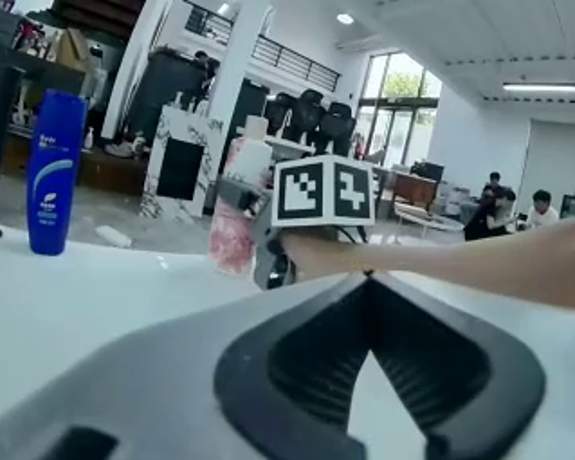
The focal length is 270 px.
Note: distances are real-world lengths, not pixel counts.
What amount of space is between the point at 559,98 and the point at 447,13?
9.766 ft

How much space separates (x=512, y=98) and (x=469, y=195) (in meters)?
2.132

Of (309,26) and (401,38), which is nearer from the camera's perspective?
(401,38)

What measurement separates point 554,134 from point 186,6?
666.5cm

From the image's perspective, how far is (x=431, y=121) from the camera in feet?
14.391

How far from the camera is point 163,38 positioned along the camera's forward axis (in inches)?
116.09

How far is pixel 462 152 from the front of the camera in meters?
4.520

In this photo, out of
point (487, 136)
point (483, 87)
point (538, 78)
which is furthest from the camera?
point (487, 136)

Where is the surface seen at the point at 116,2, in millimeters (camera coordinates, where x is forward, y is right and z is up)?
(2544, -2411, 2621)

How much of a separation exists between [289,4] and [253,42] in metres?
4.340

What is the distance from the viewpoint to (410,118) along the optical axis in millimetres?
4574

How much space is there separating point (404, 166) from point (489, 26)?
10.239 ft

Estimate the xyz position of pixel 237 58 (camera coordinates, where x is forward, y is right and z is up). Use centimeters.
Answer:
(223.5, -54.5, 154.8)

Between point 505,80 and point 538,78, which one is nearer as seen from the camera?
point 538,78

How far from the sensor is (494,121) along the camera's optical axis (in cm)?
390.3

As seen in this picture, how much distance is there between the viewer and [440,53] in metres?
3.215

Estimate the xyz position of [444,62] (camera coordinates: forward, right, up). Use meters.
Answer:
(3.339, 2.520, 2.658)

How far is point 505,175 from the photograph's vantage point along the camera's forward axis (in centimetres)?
401.8

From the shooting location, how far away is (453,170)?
474.3cm

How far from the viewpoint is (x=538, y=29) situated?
5.569 feet

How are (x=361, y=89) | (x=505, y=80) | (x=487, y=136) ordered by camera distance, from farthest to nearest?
(x=361, y=89)
(x=487, y=136)
(x=505, y=80)

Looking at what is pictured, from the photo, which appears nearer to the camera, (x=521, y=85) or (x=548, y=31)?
(x=548, y=31)

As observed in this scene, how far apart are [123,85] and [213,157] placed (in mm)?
1121
